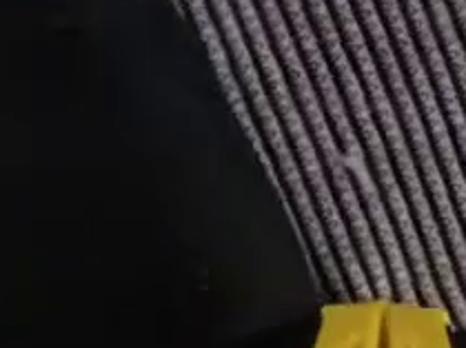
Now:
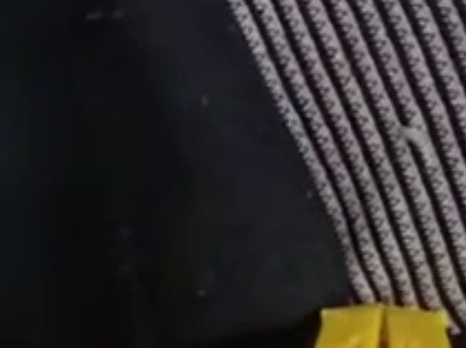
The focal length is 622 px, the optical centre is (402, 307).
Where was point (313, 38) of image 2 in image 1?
[258, 70]
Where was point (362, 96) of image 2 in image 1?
[303, 126]
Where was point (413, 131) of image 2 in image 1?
[351, 160]
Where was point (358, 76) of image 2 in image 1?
[299, 107]
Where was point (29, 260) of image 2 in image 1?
out of view
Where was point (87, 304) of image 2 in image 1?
out of view
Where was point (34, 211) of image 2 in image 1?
out of view
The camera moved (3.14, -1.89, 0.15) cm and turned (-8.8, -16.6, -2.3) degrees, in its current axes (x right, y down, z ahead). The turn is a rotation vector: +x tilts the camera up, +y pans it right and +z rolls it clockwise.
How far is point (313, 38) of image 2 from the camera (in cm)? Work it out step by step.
Match in image 1: (258, 70)
Lens distortion: too large to triangulate
Estimated depth: about 15.0 cm
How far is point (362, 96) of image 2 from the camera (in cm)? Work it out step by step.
Match in image 1: (303, 126)
Lens distortion: too large to triangulate
Estimated depth: about 15.5 cm
